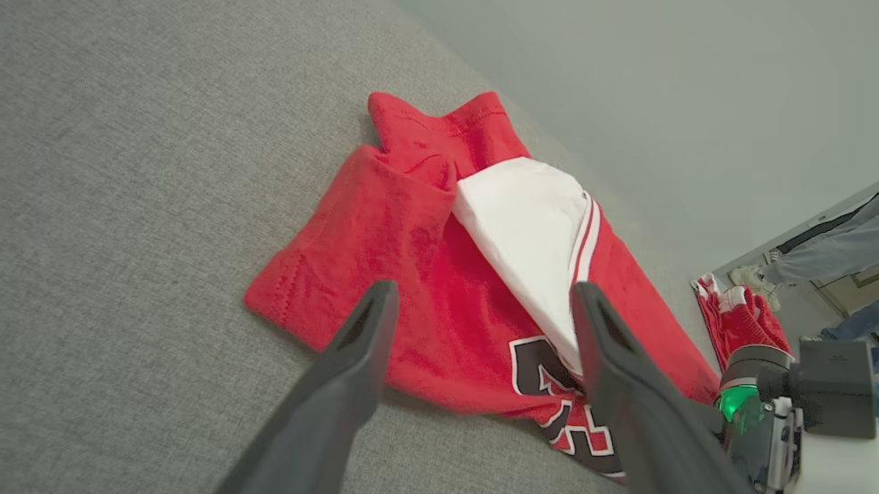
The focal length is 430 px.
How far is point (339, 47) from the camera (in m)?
0.27
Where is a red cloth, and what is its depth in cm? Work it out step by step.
Location: (742, 324)
Endpoints: (707, 327), (768, 306)
Span in the image = √((768 − 707)² + (327 − 306)²) = 65 px
Actual span ≈ 6.2 cm
Depth = focal length × actual span / span in the image = 430 × 6.2 / 65 = 41.0 cm
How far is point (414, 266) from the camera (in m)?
0.20
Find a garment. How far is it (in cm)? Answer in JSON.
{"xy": [475, 362], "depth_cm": 20.9}
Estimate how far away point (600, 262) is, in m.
0.29
